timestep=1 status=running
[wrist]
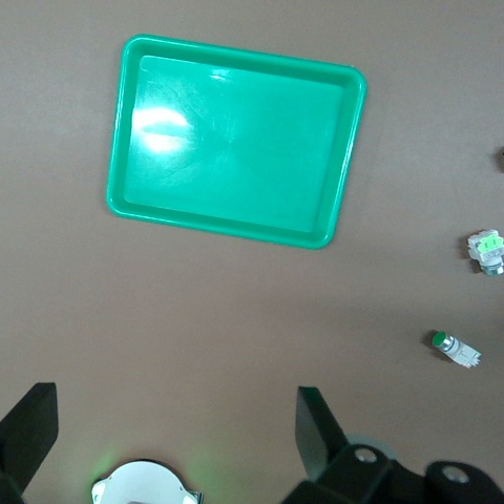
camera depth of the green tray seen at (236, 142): 593 mm
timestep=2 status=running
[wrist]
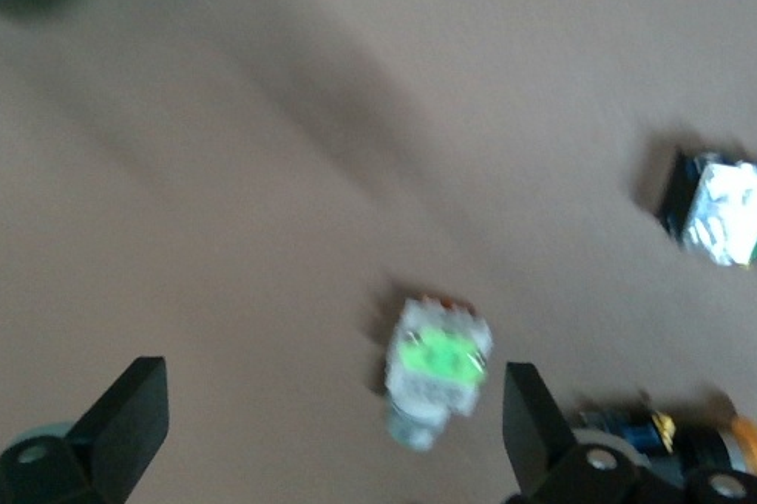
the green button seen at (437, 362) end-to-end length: 35 mm
